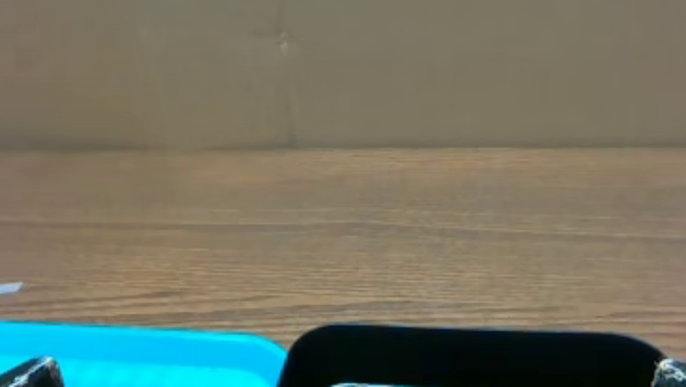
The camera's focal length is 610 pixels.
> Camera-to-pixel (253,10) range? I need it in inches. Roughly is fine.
24
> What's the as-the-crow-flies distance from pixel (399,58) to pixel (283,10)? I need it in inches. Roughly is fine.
5
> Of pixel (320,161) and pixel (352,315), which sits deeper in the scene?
pixel (320,161)
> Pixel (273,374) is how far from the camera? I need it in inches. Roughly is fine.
14
